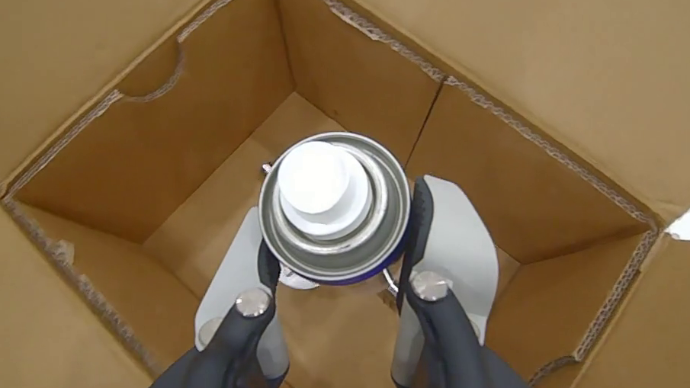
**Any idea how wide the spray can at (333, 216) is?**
4.4 centimetres

